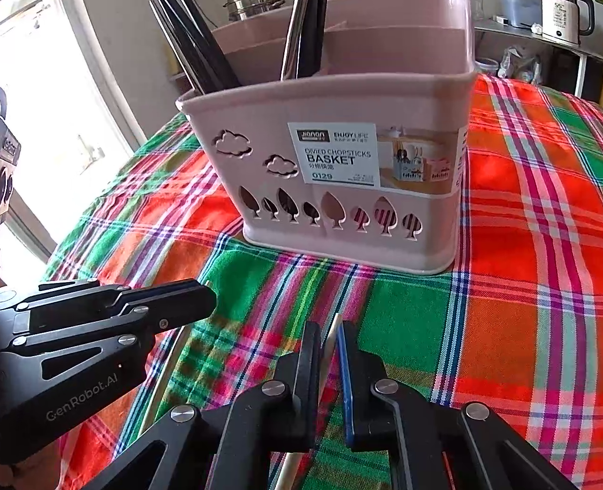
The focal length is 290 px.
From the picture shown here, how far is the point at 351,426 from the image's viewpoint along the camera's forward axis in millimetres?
66

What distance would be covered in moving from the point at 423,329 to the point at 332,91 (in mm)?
116

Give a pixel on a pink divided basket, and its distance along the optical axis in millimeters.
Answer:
(352, 166), 124 millimeters

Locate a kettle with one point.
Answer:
(565, 10)

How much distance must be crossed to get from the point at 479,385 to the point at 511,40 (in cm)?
138.6

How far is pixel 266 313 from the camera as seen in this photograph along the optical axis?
0.535 feet

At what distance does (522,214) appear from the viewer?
0.157m

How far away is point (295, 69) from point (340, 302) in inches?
4.81

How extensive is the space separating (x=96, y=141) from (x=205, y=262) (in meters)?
3.806

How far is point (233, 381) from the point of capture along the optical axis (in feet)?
0.463

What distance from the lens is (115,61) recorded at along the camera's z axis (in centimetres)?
87.3

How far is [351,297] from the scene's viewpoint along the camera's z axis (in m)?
0.155

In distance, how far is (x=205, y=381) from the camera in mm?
145

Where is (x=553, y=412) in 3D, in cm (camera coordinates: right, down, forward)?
(11.7, 7.8, 8.0)

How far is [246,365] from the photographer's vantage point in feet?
0.476

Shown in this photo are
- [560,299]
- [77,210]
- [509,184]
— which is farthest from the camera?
[77,210]

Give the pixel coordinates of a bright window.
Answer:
(5, 57)

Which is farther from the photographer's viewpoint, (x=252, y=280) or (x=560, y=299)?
(x=252, y=280)

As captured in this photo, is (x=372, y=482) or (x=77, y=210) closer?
(x=372, y=482)

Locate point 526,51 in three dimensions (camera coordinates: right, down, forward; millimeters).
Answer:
(912, -841, 740)
